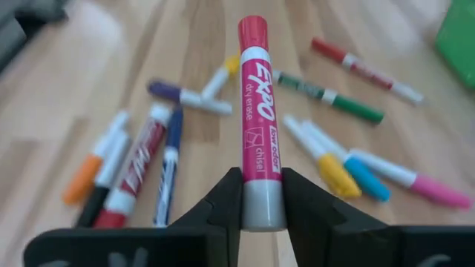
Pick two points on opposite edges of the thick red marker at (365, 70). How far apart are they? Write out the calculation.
Physical span ≈ 13.5 cm
Opposite edges: (312, 42), (421, 100)
Span in the image = √((421 − 312)² + (100 − 42)²) = 123 px
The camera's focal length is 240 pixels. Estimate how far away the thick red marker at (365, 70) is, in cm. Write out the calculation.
Distance from the camera = focal length × physical span / span in the image = 240 × 13.5 / 123 = 26.3 cm
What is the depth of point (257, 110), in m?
0.110
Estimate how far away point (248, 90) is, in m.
0.118
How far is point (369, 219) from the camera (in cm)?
6.1
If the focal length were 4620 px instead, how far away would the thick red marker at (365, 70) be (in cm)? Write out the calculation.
Distance from the camera = focal length × physical span / span in the image = 4620 × 13.5 / 123 = 507.1 cm
